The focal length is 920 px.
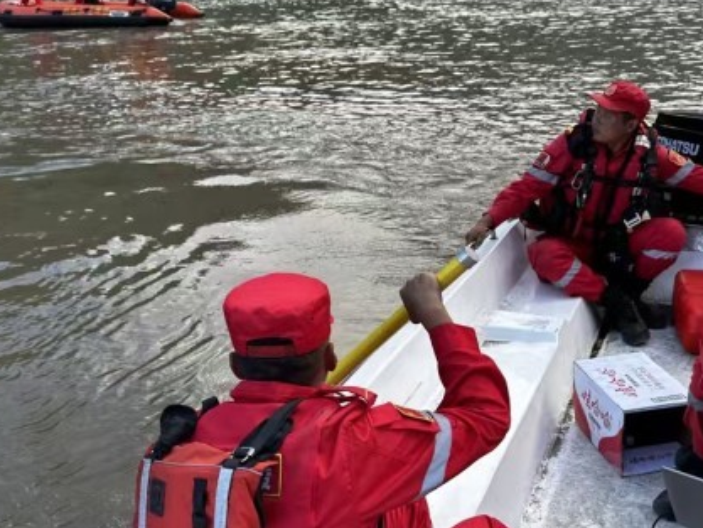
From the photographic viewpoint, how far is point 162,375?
5.09m

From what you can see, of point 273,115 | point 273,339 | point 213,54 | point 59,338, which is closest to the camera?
point 273,339

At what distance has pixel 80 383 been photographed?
5035 millimetres

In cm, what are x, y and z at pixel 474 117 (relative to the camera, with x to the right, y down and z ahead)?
(143, -169, 1056)

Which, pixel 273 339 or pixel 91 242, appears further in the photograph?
pixel 91 242

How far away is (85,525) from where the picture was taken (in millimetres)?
3925

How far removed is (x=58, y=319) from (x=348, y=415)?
178 inches

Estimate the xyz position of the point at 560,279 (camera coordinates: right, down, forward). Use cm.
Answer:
(101, 7, 438)

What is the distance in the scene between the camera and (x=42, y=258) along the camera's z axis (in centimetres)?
680

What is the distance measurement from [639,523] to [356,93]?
9822 millimetres

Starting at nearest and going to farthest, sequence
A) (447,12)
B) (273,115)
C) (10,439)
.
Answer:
(10,439) → (273,115) → (447,12)

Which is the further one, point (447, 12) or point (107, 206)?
point (447, 12)

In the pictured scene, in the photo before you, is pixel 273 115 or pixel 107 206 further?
pixel 273 115

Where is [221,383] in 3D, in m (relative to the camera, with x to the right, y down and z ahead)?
(-0.69, 0.64, 4.94)

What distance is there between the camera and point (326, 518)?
5.27 feet

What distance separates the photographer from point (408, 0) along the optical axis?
73.8 ft

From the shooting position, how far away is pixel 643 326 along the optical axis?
4217 millimetres

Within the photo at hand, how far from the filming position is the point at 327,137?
1002 centimetres

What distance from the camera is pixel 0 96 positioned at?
12.9m

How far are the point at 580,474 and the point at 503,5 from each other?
18705 millimetres

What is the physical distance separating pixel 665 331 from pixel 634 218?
0.57 meters

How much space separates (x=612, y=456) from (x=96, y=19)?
1812 cm

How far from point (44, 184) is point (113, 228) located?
1.57 meters
